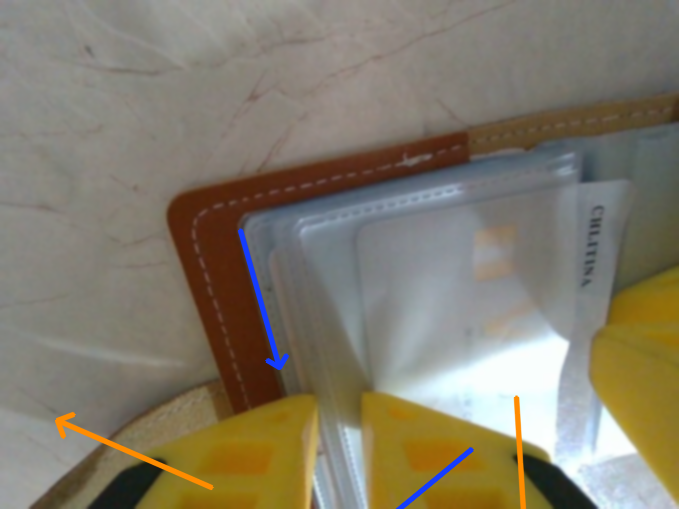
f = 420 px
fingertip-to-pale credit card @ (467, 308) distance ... 0.037 m.
